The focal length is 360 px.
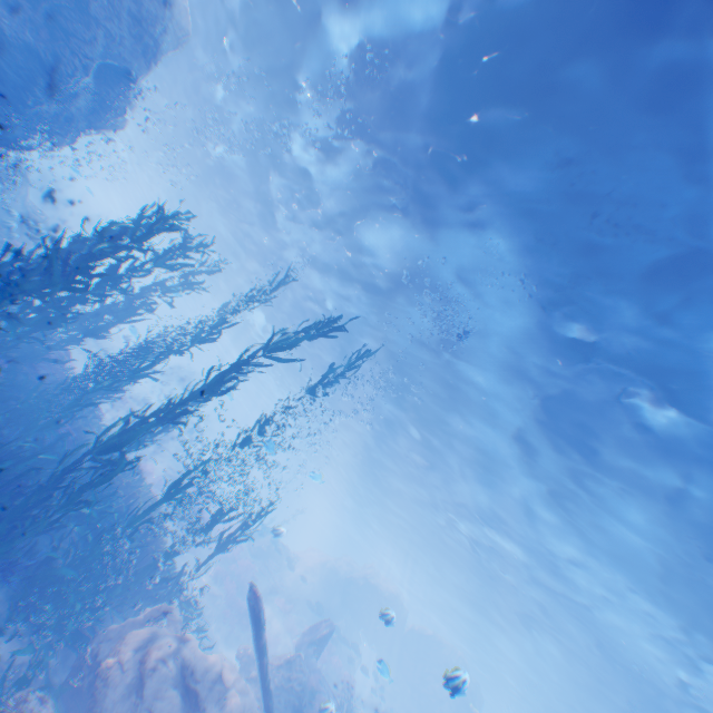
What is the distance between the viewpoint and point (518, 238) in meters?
9.71

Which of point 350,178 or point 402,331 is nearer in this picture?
point 350,178

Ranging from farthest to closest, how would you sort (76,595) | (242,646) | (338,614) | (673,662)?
(338,614) → (673,662) → (242,646) → (76,595)

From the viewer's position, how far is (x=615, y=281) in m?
8.49

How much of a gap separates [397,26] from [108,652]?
1461 centimetres

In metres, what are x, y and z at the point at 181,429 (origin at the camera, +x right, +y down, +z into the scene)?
(-14.43, 6.00, 29.31)

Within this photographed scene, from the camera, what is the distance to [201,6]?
14344mm

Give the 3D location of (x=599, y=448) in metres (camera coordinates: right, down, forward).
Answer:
(7.80, 2.95, 11.43)

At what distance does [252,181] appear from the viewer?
1884cm

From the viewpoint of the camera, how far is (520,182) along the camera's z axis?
29.1ft

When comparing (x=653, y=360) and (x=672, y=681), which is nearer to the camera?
(x=653, y=360)

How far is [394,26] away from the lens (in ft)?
29.9

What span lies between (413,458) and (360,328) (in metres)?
9.41

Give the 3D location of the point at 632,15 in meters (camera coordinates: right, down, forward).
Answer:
(4.71, -5.83, 6.09)

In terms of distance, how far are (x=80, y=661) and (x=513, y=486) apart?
1551 cm

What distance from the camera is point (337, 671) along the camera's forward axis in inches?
893

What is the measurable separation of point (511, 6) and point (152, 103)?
2468 cm

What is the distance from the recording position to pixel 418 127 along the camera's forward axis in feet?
33.3

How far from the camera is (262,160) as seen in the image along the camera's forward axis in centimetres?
1709

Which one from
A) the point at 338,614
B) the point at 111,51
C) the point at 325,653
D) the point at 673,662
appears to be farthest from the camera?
the point at 338,614

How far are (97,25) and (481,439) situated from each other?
1866cm

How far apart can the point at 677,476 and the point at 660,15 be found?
10.6 meters
